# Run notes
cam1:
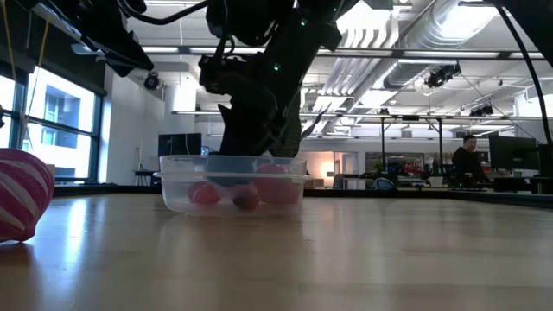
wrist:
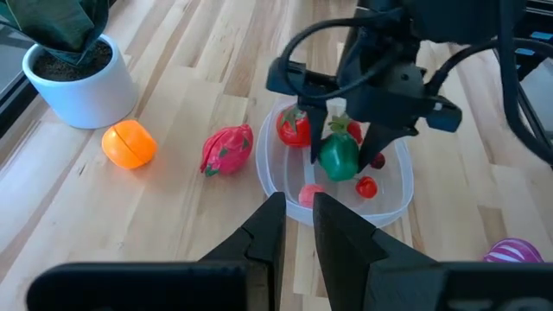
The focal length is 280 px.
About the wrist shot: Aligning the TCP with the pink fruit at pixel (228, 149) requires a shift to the left.
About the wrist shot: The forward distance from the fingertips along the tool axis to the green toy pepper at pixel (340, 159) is 18.2 centimeters.
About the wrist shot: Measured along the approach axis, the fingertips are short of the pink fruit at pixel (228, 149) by 20.0 centimeters.
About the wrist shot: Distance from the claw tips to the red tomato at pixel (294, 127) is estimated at 22.7 centimeters.
